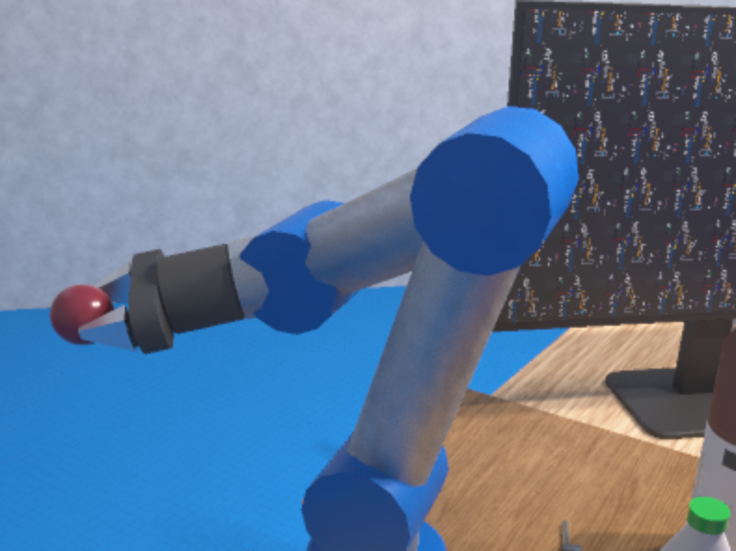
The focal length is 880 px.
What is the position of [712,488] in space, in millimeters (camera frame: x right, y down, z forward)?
(316, 195, 773)

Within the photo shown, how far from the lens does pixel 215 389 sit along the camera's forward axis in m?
2.777

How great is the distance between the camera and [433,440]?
709mm

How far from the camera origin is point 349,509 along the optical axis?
727 millimetres

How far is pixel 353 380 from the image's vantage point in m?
2.844

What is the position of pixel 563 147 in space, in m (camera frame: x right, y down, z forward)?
(0.144, -0.093, 0.642)

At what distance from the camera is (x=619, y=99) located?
0.961m

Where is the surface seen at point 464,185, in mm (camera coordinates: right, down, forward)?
(66, -60, 594)

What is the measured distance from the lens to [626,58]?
0.945 m

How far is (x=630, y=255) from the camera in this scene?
3.388 ft

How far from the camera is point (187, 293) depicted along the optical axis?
80.5 cm

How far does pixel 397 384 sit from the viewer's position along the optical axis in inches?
27.09
